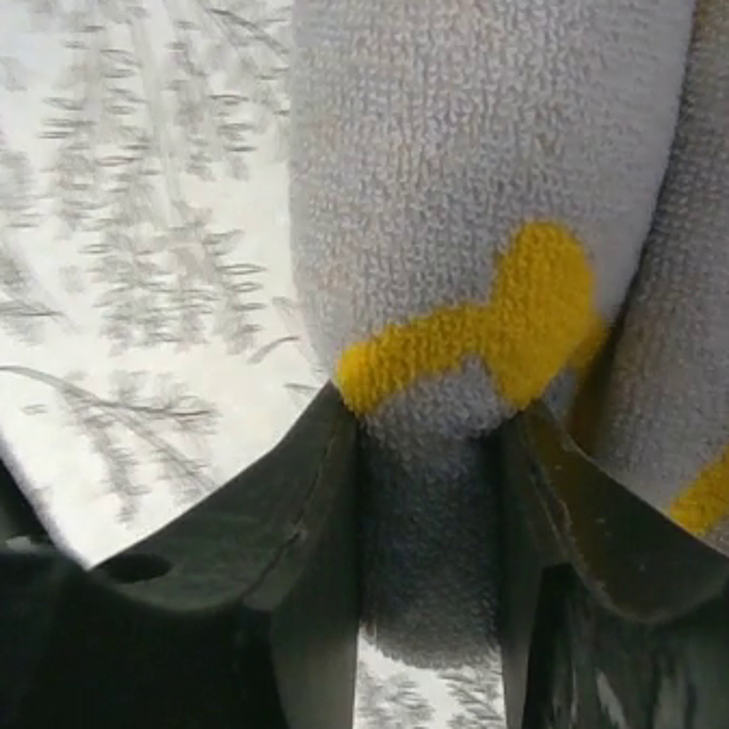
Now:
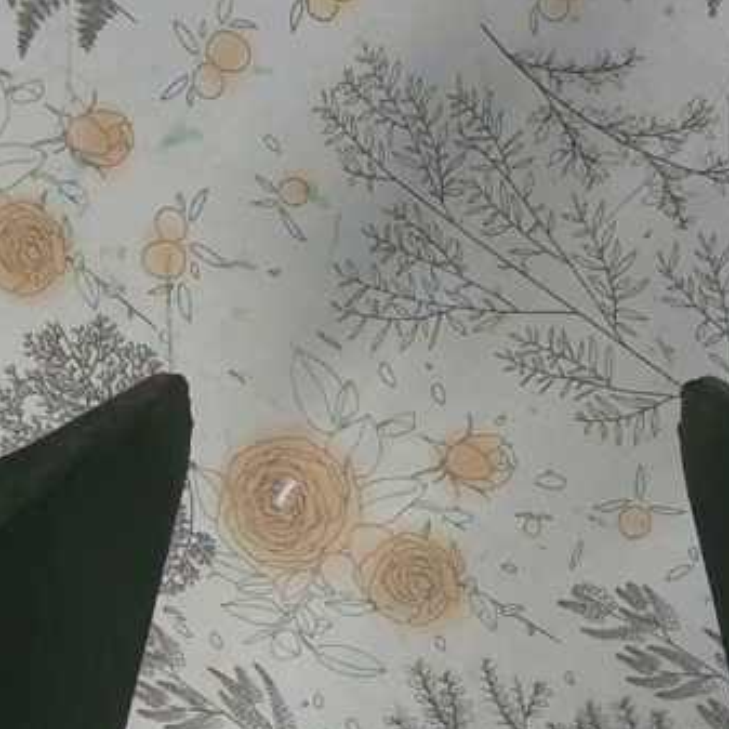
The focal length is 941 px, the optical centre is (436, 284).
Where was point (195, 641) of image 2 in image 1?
out of view
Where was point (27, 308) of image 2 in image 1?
hidden
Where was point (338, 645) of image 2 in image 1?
out of view
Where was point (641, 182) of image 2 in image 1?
out of view
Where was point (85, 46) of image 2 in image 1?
out of view
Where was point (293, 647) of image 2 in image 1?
out of view
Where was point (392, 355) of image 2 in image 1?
out of view
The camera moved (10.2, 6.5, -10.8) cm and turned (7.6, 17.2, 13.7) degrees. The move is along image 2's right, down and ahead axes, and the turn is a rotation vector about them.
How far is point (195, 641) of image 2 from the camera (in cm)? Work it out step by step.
Match in image 1: out of view, so can't triangulate
Depth by eye ≈ 27.4 cm
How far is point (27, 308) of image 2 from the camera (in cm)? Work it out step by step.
Match in image 1: hidden, so can't triangulate
Depth by eye ≈ 27.1 cm
